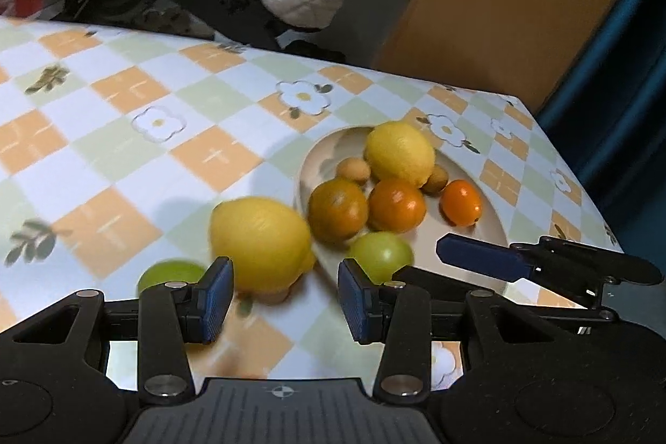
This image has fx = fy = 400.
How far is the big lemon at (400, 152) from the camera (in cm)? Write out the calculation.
Physical size ≈ 5.9 cm
Endpoints: (365, 145), (435, 159)
Apparent size = √((435 − 365)² + (159 − 145)²) = 71 px
Distance = focal length × physical size ÷ apparent size = 400 × 5.9 ÷ 71 = 33.2 cm
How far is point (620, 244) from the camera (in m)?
0.439
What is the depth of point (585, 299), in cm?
16.0
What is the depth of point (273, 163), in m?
0.331
